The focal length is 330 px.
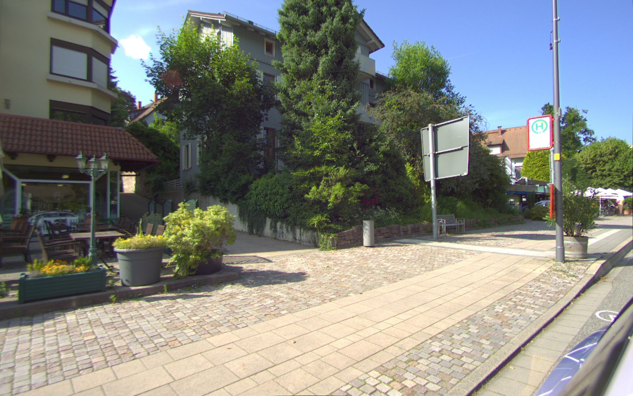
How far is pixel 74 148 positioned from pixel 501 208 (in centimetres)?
2227

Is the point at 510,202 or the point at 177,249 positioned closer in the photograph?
the point at 177,249

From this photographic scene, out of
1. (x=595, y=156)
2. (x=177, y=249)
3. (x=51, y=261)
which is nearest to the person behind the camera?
(x=51, y=261)

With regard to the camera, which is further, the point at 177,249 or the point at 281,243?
the point at 281,243

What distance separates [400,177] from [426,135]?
241 cm

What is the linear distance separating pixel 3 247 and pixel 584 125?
90255 millimetres

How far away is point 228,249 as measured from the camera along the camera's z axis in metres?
9.71

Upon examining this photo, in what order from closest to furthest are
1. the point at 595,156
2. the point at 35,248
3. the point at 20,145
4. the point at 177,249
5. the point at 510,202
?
the point at 177,249
the point at 35,248
the point at 20,145
the point at 510,202
the point at 595,156

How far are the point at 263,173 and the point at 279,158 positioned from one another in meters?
1.04

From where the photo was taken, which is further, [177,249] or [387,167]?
[387,167]

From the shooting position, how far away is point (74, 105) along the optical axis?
1508cm

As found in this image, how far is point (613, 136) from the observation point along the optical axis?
4791 cm

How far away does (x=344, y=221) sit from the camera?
1123cm

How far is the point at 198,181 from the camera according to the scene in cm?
1665

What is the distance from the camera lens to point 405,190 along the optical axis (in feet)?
46.0

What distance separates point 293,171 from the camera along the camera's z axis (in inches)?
442

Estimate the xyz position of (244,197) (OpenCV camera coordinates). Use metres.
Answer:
(-2.86, 0.12, 13.72)

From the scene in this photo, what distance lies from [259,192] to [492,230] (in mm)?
10742

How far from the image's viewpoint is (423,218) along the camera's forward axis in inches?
555

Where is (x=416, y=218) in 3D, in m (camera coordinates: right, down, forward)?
(4.59, 1.02, 14.34)

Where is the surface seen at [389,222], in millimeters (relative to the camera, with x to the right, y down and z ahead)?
(2884, 1013, 12283)

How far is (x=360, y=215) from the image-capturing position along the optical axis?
12.2 m

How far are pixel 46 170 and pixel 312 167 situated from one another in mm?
11245
